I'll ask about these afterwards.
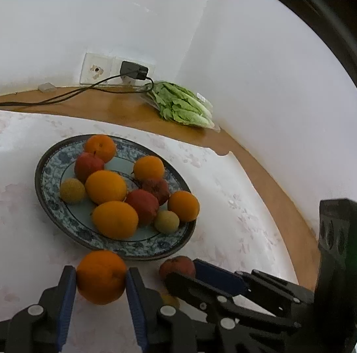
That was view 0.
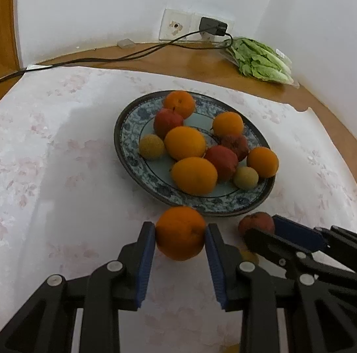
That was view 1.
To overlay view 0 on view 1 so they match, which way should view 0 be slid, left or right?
Right
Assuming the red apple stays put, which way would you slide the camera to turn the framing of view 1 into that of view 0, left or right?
Right
